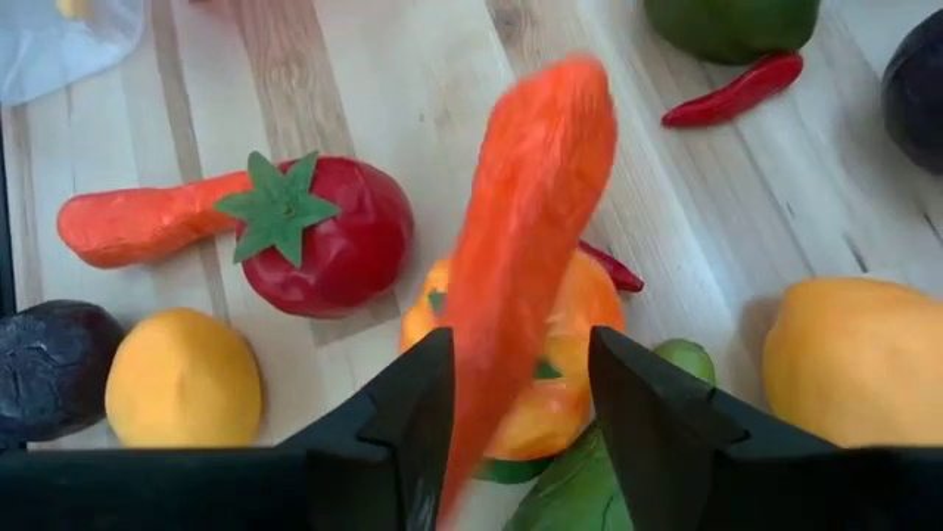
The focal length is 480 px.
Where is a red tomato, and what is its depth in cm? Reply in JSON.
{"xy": [332, 242], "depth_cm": 17.1}
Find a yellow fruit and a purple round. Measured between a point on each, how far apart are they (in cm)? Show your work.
Yellow fruit: at (186, 375), depth ≈ 19.2 cm
Purple round: at (53, 368), depth ≈ 21.0 cm
Offset across the image ≈ 7.1 cm
Depth offset = 21.0 - 19.2 = 1.8 cm
Straight-line distance = sqrt(offset across the image^2 + depth offset^2) = sqrt(7.1^2 + 1.8^2) = 7.3 cm
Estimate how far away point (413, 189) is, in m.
0.23
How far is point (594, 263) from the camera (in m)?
0.16
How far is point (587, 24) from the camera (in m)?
0.22
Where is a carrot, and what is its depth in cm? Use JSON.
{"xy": [133, 221], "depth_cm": 23.0}
